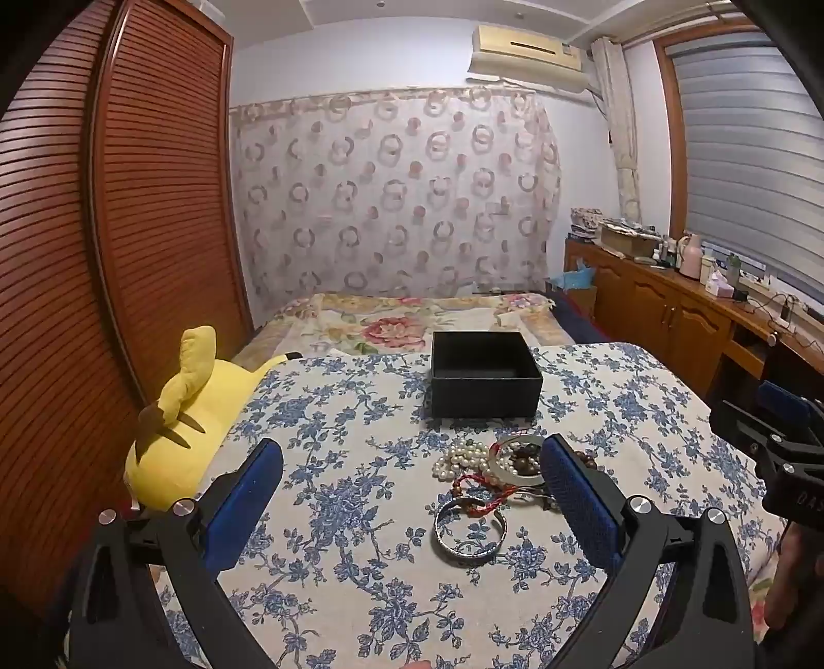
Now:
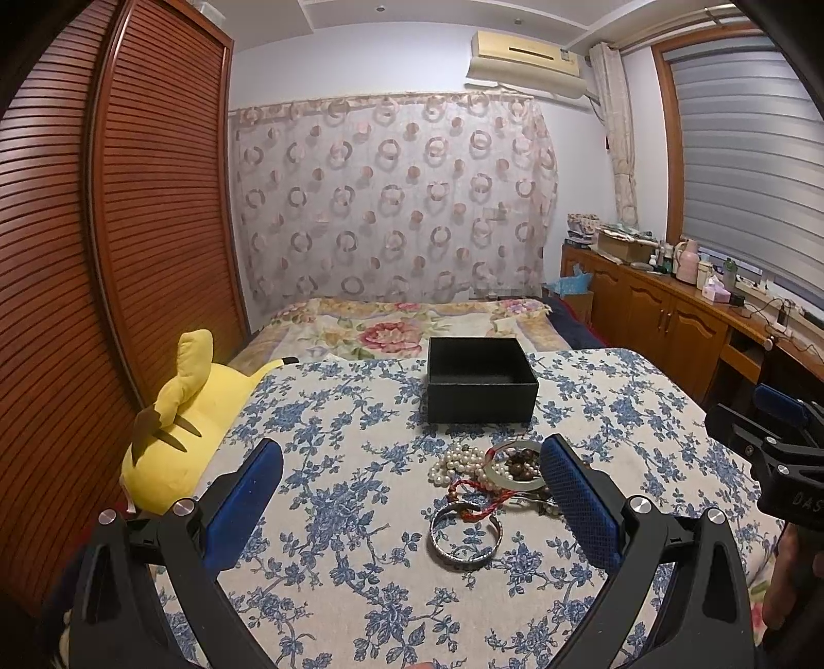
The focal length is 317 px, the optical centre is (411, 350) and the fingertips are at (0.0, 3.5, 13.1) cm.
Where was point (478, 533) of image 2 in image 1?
[482, 529]
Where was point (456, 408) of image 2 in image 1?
[460, 402]
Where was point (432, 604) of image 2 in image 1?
[436, 600]
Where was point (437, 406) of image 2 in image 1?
[441, 400]
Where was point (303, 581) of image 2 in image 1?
[306, 577]
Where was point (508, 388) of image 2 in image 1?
[512, 383]
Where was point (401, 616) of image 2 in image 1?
[405, 612]
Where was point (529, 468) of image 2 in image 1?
[533, 462]
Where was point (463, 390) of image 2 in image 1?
[467, 384]
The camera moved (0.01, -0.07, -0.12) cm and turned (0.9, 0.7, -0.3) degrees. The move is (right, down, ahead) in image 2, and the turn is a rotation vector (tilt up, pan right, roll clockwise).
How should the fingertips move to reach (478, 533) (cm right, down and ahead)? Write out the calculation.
Same point in image 1: (482, 529)
Lens distortion: too large to triangulate
Estimated depth ≈ 23.6 cm
Right of the camera ≈ 5.8 cm
Down from the camera ≈ 15.8 cm
From the fingertips = (right, down, depth) − fingertips = (5.8, 15.8, 23.6) − (0.0, 3.5, 13.1) = (5.8, 12.3, 10.5) cm
Is that point where the fingertips would close? no
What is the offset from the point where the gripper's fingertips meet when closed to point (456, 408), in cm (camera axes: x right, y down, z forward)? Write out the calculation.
Same point in image 1: (460, 402)
Lens distortion: small
With the camera's turn undone = (460, 402) rotated by (-0.9, -0.7, 0.3) degrees = (456, 407)
Parallax in y = 407 − 408 = -1 px, too small to triangulate
Estimated depth ≈ 36.2 cm
Right of the camera = (x − centre x) × depth / focal length = (456 − 411) × 36.2 / 317 = 5.1 cm
Down from the camera = (y − centre y) × depth / focal length = (408 − 350) × 36.2 / 317 = 6.6 cm
From the fingertips = (right, down, depth) − fingertips = (5.1, 6.6, 36.2) − (0.0, 3.5, 13.1) = (5.1, 3.1, 23.1) cm
Is that point where the fingertips would close? no
